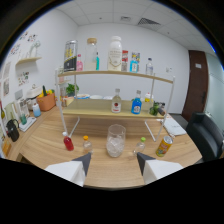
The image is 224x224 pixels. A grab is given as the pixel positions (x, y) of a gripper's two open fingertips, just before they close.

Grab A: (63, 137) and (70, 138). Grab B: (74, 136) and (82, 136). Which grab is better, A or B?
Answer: A

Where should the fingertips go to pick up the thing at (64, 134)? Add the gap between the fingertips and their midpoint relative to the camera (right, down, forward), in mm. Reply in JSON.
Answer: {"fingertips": [[61, 138], [71, 137]], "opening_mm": 48, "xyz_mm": [-196, 111, 328]}

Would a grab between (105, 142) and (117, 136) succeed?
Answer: Yes

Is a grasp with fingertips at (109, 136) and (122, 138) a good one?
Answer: No

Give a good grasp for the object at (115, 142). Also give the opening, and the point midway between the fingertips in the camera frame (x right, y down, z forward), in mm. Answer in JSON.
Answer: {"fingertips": [[103, 139], [128, 139]], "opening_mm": 88, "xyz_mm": [15, 95, 301]}

